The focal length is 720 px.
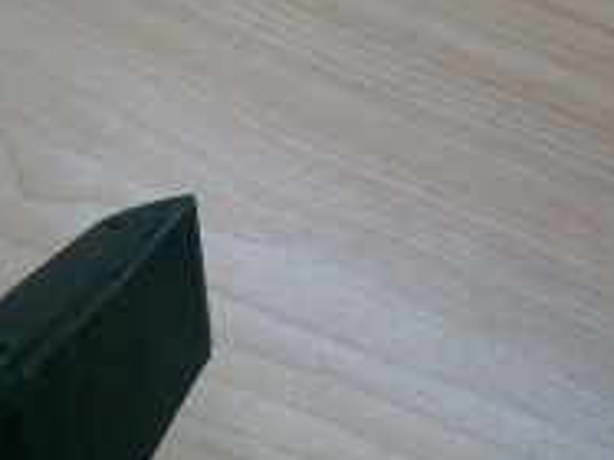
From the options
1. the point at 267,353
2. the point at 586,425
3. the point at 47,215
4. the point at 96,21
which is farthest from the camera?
the point at 96,21

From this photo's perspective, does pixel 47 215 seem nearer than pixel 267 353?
No

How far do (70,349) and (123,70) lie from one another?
13.7cm

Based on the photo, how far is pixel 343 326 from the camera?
149 mm

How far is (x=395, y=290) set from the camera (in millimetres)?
149

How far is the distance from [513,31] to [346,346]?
8.9 centimetres

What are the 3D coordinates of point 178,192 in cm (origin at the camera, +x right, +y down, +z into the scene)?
(-2.8, -0.9, 17.4)

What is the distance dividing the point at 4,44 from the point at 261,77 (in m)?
0.075

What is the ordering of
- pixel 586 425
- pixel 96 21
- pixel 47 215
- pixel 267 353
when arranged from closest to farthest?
pixel 586 425 → pixel 267 353 → pixel 47 215 → pixel 96 21

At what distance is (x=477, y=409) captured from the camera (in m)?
0.135

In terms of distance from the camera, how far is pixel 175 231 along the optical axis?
0.090 meters

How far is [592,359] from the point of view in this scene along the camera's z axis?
0.132 m

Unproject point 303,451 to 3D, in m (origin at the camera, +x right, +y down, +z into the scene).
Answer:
(0.000, 0.041, 0.140)

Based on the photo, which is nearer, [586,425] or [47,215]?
[586,425]

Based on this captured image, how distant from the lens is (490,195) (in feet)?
0.503

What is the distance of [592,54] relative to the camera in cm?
16.3

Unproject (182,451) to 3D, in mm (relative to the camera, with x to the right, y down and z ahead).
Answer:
(-22, 42, 146)

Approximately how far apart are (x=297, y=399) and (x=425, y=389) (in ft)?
0.082

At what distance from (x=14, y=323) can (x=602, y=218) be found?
4.52 inches

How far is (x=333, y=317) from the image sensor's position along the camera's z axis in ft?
0.494

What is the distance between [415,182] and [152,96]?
2.86 inches

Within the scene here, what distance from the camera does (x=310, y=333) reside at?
15.0cm

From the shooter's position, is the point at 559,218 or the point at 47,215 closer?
the point at 559,218
